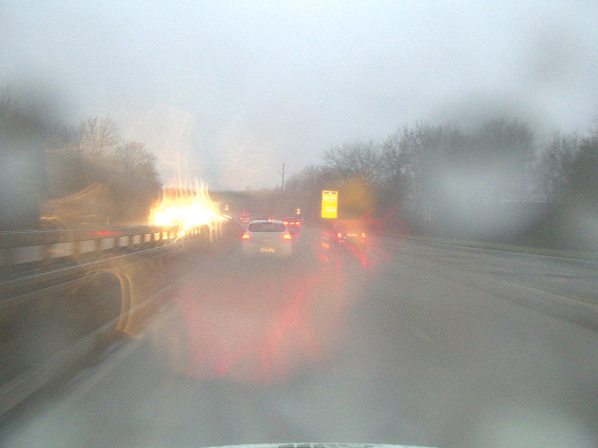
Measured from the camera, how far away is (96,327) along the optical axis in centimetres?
797

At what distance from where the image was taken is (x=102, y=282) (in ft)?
38.7

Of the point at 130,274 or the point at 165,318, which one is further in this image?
the point at 130,274

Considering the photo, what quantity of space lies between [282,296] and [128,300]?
27.4 feet

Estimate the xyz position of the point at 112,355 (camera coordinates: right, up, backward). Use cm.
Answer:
(-207, -139, -669)

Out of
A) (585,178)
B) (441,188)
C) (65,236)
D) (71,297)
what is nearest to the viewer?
(65,236)

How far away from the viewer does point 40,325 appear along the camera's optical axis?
7928 millimetres

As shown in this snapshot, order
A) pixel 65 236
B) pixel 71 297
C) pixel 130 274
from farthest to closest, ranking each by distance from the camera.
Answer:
pixel 130 274 → pixel 71 297 → pixel 65 236

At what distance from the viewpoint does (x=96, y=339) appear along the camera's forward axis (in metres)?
7.33

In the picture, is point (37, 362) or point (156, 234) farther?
point (156, 234)

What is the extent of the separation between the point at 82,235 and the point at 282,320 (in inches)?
365

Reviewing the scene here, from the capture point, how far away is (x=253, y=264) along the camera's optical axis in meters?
18.5

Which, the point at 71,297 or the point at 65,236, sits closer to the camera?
the point at 65,236

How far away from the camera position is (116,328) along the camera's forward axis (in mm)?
8040

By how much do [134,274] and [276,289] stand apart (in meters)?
5.31

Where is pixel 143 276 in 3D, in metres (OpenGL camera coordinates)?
(-3.70, -1.20, -14.35)

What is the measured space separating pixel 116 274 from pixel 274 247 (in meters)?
6.31

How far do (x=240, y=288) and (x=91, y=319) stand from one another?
404 inches

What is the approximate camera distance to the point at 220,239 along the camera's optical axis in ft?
60.4

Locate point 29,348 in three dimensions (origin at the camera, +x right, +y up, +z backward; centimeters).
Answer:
(-301, -132, -671)

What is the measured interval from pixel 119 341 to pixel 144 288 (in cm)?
483

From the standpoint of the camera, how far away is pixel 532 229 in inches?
1688

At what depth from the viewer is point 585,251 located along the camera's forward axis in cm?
3147
